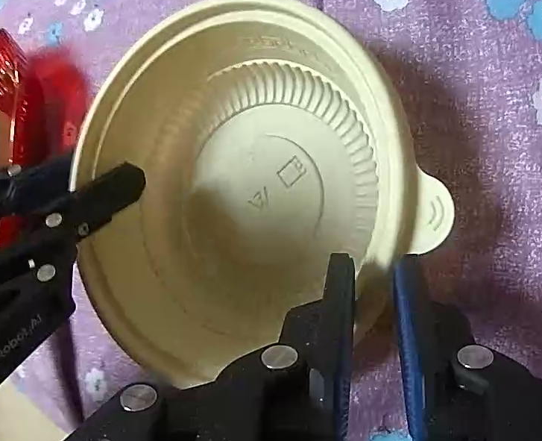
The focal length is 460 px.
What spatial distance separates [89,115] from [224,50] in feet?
0.220

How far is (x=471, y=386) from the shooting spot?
73 mm

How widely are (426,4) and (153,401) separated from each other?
0.174m

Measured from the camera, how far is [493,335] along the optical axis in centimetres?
14.3

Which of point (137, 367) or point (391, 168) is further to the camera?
point (137, 367)

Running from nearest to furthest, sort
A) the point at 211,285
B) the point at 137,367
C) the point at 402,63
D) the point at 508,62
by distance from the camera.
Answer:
the point at 508,62
the point at 402,63
the point at 211,285
the point at 137,367

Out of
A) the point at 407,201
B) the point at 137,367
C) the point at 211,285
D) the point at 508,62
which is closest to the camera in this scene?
the point at 407,201

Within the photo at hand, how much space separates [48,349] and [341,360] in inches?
9.84

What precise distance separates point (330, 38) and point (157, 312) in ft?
0.423

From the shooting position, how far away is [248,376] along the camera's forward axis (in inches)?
3.21

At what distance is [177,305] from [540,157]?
155mm

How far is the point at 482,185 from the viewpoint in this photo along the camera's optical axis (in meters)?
0.151

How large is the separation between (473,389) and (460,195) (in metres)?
0.097

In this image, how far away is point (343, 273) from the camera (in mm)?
116

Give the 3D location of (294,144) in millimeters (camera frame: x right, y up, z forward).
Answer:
(9, 30, 179)

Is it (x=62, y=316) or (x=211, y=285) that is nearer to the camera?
(x=62, y=316)

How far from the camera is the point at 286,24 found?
0.152 meters

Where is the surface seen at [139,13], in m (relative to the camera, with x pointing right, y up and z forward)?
(-0.093, 0.132, 0.275)

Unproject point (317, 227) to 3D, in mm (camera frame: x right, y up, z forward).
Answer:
(18, -3, 173)

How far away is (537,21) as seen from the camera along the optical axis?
0.417ft

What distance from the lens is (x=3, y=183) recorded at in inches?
7.32

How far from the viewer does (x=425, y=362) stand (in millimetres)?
80
